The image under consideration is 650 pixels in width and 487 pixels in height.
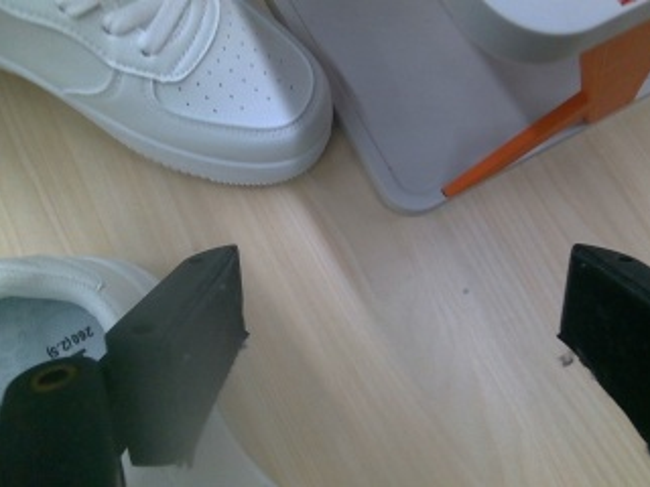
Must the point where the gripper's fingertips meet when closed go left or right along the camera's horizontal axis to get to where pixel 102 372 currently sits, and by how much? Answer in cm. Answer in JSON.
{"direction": "left", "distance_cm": 5.1}

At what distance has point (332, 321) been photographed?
0.257 metres

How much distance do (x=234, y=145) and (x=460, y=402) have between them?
0.627ft

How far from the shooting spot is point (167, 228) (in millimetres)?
271

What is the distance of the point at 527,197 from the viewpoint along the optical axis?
270mm

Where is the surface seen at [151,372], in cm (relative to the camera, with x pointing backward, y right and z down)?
(-6.9, -2.6, 1.9)

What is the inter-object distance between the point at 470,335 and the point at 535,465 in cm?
8.0

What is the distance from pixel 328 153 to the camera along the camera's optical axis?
278 millimetres

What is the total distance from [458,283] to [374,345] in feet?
0.205

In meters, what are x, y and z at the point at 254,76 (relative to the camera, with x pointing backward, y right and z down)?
(-0.239, -0.037, -0.089)

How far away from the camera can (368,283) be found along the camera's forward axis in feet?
0.858

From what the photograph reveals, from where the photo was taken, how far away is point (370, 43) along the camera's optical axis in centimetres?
28.9

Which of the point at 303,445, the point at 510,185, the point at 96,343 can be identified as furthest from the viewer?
the point at 510,185

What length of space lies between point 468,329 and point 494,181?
0.312 ft

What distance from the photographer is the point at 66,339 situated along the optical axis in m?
0.216

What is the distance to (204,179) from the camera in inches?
10.91

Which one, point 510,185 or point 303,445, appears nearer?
point 303,445

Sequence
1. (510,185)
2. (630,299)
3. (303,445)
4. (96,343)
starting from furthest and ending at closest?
(510,185) > (303,445) > (96,343) > (630,299)

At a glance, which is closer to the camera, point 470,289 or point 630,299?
point 630,299

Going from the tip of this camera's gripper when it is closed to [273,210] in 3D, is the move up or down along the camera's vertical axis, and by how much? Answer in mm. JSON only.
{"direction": "up", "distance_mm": 27}

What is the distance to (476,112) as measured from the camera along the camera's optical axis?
27.6 centimetres

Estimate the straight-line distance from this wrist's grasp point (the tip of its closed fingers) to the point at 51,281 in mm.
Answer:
137

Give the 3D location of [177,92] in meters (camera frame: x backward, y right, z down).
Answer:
(-0.234, -0.075, -0.078)

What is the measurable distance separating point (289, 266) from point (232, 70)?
0.369ft

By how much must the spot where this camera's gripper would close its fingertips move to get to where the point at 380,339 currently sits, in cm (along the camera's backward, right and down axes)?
(-14.3, 1.4, 5.0)

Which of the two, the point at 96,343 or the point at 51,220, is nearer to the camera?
the point at 96,343

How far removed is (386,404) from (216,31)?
0.222 m
